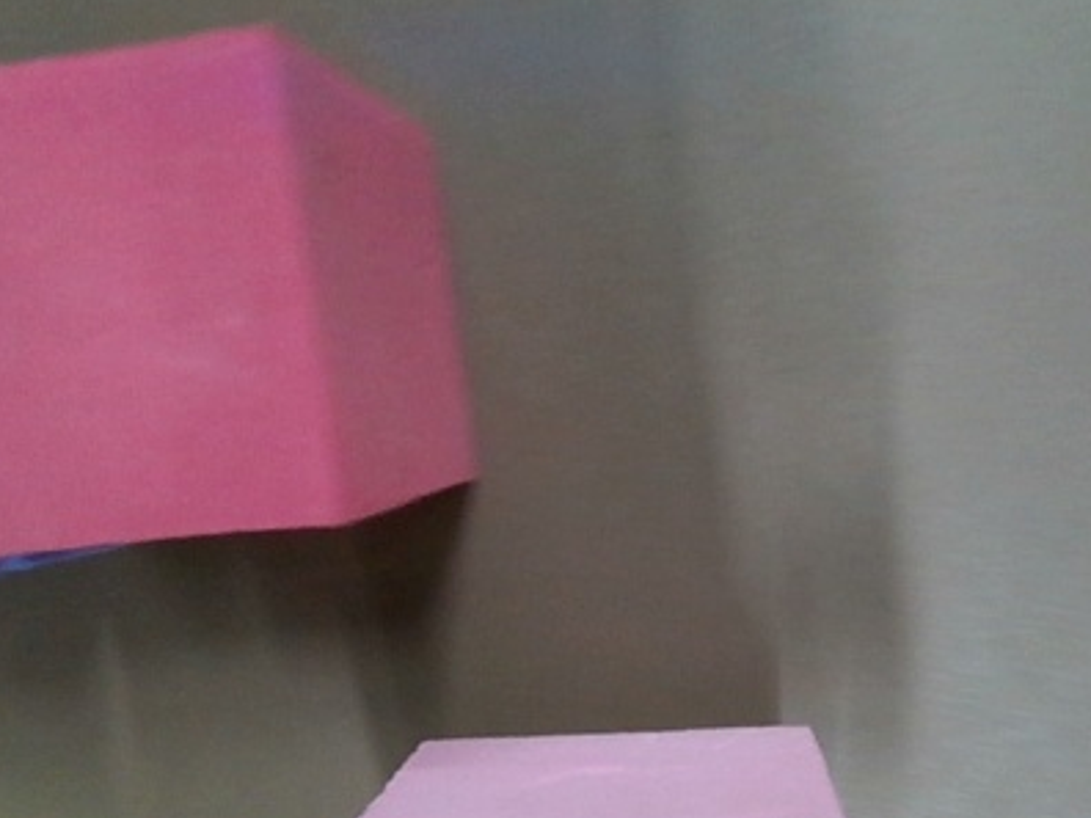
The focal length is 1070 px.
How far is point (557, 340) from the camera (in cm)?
18.3
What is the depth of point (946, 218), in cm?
17.4
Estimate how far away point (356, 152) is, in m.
0.145
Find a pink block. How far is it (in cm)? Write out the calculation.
Pixel: (150, 274)
Endpoints: (111, 50), (181, 535)
Size in the image = sqrt((181 - 111)^2 + (535 - 50)^2) = 490 px
Real size ≈ 5.6 cm
Depth = focal length * real size / size in the image = 1070 * 5.6 / 490 = 12.2 cm
